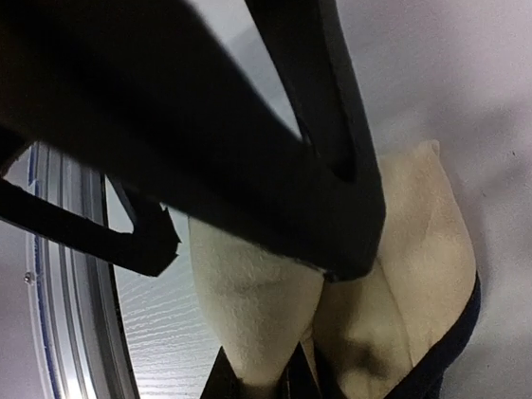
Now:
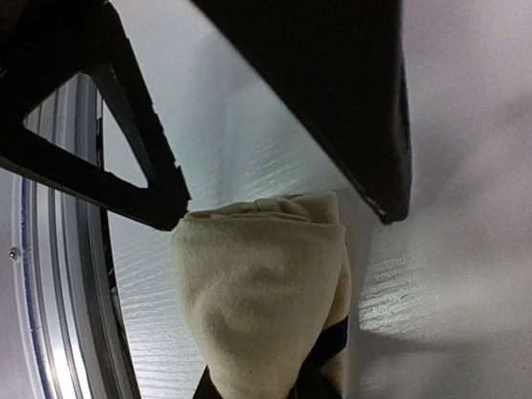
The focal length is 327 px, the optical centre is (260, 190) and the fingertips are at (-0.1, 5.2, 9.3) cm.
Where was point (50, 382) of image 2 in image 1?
[62, 397]
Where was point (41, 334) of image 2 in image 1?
[54, 351]
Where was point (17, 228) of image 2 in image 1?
[31, 256]
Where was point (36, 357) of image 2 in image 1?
[49, 372]
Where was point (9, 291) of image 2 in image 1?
[23, 311]
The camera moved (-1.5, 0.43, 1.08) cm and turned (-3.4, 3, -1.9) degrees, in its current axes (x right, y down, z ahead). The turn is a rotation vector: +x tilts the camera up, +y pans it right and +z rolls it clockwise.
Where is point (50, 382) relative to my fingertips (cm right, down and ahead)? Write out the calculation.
Match in image 1: (62, 397)
Lens distortion: too large to triangulate
Estimated depth: about 15.5 cm
Right of the camera: about -13.6 cm
Down from the camera: about 12.4 cm
From the fingertips = (right, down, depth) - fingertips = (-13.6, 12.4, 15.5) - (-0.1, 5.2, 9.3) = (-13.5, 7.2, 6.2) cm
Between the fingers? no
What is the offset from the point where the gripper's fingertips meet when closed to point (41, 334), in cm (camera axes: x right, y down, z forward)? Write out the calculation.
Match in image 1: (54, 351)
Lens distortion: too large to triangulate
Estimated depth: about 16.4 cm
Right of the camera: about -14.2 cm
Down from the camera: about 9.3 cm
From the fingertips = (right, down, depth) - fingertips = (-14.2, 9.3, 16.4) - (-0.1, 5.2, 9.3) = (-14.1, 4.1, 7.1) cm
Between the fingers? no
